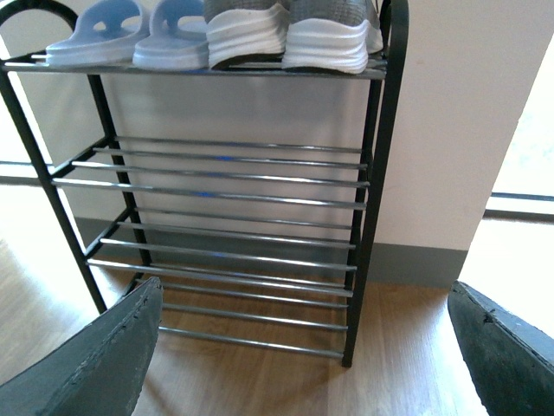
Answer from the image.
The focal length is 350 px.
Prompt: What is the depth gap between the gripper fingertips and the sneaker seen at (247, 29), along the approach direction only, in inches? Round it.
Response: Estimated 14 in.

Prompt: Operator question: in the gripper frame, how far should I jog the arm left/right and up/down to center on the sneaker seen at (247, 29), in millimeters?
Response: Go 42 mm left and 55 mm up.

